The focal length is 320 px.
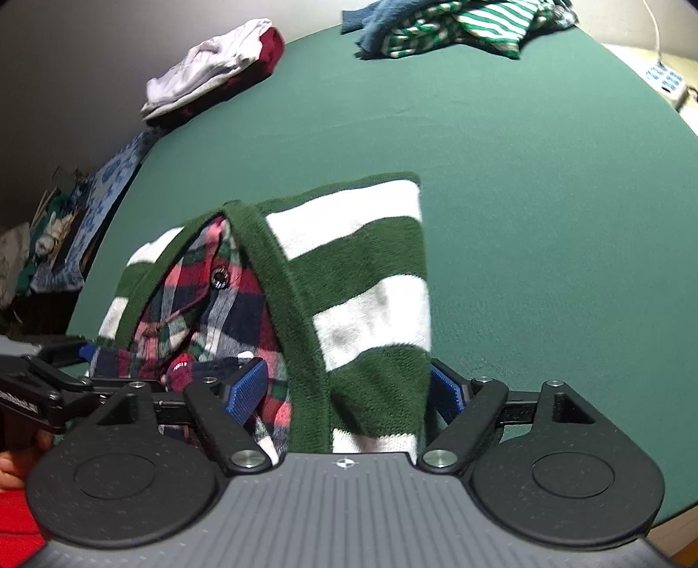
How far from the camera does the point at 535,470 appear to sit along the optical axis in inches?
1.91

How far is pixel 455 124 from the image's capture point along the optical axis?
250 mm

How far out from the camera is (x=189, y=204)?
0.334m

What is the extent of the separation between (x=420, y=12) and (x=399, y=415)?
1.439 ft

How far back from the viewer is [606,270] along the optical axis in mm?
149

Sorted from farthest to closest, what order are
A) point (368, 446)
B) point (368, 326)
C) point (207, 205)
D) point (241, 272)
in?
point (207, 205) → point (241, 272) → point (368, 326) → point (368, 446)

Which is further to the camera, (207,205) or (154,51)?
(154,51)

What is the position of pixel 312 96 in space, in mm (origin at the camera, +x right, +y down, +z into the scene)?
(-45, -235, 358)

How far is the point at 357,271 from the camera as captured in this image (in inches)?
6.10

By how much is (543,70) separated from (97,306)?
1.960 ft

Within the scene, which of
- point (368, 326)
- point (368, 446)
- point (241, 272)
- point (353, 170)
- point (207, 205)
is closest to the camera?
point (368, 446)

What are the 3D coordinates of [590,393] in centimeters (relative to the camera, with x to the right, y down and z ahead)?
(12.3, 5.6, 12.5)

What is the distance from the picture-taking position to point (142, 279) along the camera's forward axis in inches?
8.02

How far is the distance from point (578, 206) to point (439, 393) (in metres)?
0.163

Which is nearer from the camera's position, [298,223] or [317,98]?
[298,223]

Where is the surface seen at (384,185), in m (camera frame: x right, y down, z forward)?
(0.020, -0.055, 0.175)

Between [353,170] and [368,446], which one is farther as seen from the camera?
[353,170]

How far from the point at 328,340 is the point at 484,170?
0.551ft

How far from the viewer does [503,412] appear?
0.084 m

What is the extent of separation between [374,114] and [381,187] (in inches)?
6.57

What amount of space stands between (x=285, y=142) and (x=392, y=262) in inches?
9.61

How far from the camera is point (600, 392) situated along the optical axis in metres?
0.123

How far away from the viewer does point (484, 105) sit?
25.1cm
